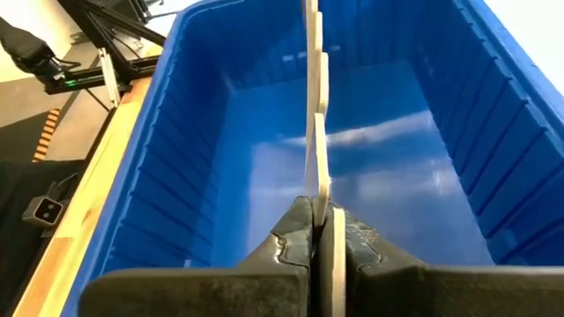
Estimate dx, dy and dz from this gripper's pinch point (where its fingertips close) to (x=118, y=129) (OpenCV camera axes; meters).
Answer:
(-0.423, -0.093, 0.589)

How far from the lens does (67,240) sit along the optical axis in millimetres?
539

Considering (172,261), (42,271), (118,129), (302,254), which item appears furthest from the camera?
(118,129)

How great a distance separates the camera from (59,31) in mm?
3202

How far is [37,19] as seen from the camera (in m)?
2.98

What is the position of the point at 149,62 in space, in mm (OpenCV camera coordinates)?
(-395, -281, 818)

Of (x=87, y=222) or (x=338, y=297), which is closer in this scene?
(x=338, y=297)

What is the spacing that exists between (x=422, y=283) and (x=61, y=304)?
623 millimetres

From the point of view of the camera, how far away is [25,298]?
48.8 cm

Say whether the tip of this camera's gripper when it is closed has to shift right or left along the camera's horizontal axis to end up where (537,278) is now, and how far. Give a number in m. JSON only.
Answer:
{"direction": "right", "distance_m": 0.020}

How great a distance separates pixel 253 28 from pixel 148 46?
2.096ft

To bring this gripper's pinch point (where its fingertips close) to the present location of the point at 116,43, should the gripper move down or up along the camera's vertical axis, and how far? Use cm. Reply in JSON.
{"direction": "up", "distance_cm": 35.6}

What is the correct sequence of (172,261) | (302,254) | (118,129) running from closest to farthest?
1. (302,254)
2. (172,261)
3. (118,129)

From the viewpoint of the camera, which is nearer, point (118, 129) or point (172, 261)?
point (172, 261)

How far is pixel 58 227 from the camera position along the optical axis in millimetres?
562

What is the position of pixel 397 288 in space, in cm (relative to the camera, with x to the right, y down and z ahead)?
(1.6, 1.9, 4.1)

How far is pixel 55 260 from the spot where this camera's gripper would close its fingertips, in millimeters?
622

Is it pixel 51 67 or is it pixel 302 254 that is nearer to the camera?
pixel 302 254

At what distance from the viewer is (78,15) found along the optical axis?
677mm

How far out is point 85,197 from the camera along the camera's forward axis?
59.3 cm

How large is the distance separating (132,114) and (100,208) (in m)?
0.26

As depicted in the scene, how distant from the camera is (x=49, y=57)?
2.855ft

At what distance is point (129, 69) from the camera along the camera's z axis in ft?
2.62

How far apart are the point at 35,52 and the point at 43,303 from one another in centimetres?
74.7

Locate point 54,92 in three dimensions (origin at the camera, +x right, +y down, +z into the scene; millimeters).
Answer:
(-729, -214, 887)

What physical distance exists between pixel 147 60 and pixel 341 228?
0.91 metres

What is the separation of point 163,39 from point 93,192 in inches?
17.19
